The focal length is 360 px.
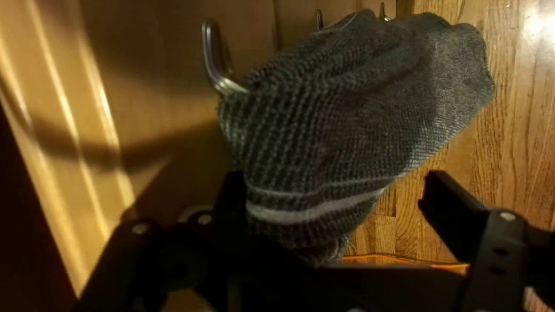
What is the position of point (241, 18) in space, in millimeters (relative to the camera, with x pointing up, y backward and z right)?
(62, -162, -16)

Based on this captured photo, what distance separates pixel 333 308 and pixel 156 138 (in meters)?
0.08

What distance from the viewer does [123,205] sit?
0.372 ft

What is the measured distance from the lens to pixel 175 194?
0.430 ft

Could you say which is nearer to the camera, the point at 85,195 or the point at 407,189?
the point at 85,195

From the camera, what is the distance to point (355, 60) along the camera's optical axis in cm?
17.9

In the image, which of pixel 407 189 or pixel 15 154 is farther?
pixel 407 189

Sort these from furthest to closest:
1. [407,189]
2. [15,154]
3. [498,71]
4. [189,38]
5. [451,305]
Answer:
[407,189], [498,71], [189,38], [15,154], [451,305]

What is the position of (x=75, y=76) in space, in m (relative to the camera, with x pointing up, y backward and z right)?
(0.021, -0.097, -0.055)

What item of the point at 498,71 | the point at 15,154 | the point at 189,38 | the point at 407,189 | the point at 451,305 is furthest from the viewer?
the point at 407,189

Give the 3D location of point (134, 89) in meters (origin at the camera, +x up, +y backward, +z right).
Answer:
(0.021, -0.111, -0.044)

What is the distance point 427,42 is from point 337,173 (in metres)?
0.17

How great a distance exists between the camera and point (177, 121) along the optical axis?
12.9 cm

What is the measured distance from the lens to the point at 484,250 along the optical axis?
9.7 centimetres

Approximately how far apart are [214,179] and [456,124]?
0.714 feet

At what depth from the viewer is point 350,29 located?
22.3 cm

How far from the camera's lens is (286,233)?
0.15m

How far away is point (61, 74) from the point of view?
0.09 metres

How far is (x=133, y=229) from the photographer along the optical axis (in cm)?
10.6

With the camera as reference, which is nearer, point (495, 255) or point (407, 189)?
point (495, 255)

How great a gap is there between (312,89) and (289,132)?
0.065 feet

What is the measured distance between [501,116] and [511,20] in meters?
0.20

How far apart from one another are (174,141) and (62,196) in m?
0.04
